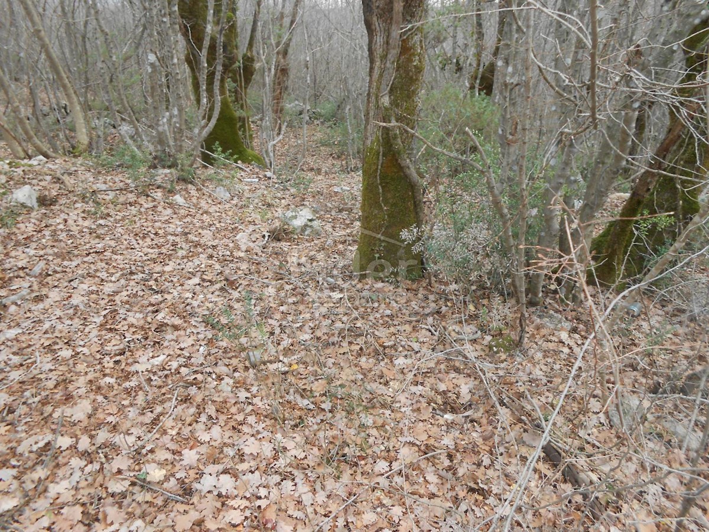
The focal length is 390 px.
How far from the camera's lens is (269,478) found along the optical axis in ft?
9.61

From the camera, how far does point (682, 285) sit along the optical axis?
3.10 m

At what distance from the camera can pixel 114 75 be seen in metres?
9.79

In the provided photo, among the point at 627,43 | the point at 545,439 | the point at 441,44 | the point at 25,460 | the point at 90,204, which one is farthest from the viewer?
the point at 441,44

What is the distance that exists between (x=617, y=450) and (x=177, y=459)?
3167mm

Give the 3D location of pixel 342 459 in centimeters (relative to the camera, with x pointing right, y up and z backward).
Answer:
(-10, -153, -311)

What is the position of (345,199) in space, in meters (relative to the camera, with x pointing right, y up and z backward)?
(-0.18, 1.41, -8.33)

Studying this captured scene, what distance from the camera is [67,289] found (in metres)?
4.57

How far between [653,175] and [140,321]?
6.16 metres

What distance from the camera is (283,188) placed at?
8578 millimetres

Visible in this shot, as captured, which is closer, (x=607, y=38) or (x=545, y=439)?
(x=545, y=439)

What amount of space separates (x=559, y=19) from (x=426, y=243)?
2.84 m

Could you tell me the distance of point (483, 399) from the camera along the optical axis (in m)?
3.57

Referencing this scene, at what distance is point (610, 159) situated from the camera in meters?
3.86

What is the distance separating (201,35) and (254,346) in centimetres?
775

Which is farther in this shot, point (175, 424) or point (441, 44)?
point (441, 44)

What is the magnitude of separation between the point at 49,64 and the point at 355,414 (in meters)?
8.49

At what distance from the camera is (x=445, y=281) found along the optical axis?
5.05 metres

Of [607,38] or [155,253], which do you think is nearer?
[607,38]

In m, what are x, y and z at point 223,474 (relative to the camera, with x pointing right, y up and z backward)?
(-0.98, -1.56, -2.93)

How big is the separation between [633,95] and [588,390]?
2592 mm

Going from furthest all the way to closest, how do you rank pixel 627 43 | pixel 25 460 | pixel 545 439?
pixel 627 43 → pixel 25 460 → pixel 545 439

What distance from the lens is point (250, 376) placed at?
3773mm
